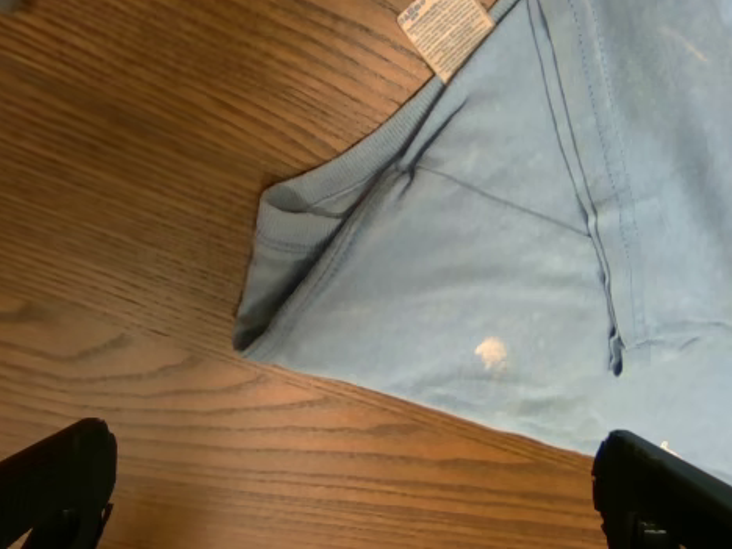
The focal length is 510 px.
Q1. Are my fingertips within 0.21 meters of the cloth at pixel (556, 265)? (yes/no)
A1. yes

